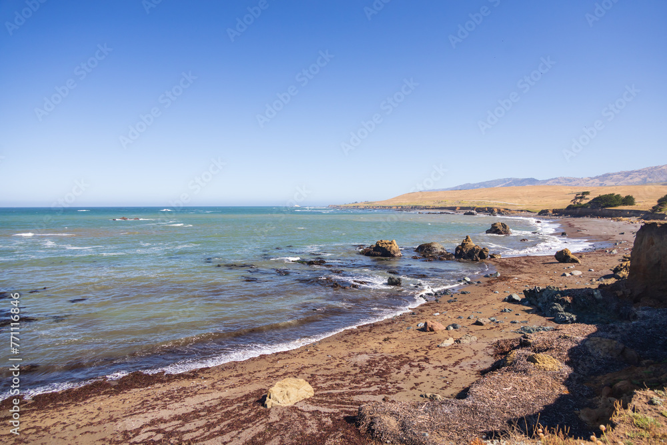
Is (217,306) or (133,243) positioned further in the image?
(133,243)

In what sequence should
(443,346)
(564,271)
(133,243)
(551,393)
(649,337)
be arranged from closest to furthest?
(551,393) < (649,337) < (443,346) < (564,271) < (133,243)

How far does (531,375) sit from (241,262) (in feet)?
72.8

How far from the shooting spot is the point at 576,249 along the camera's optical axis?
29.7 m

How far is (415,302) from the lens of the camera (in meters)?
15.8

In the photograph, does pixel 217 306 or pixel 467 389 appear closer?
pixel 467 389

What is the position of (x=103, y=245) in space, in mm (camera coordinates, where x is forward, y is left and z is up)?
(34406, 25401, -2581)

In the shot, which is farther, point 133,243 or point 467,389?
point 133,243

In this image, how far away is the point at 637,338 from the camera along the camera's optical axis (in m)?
7.42

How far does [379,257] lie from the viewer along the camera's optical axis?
28250mm

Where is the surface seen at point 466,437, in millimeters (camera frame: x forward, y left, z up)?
(5016, -2144, -3461)

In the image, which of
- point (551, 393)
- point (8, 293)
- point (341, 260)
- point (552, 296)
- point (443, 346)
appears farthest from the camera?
point (341, 260)

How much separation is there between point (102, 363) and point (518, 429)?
36.4 ft

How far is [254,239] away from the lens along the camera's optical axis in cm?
4106

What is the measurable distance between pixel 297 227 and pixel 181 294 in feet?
145

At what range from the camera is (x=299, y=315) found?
13.7 metres

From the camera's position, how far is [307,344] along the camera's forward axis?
10.9 metres

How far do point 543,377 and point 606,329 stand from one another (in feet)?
10.5

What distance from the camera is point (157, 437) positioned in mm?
6043

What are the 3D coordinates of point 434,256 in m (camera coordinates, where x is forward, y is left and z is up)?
(28.28, -9.18, -3.09)

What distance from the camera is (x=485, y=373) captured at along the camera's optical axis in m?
7.66

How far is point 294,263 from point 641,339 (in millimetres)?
20874

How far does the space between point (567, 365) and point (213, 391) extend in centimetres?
820
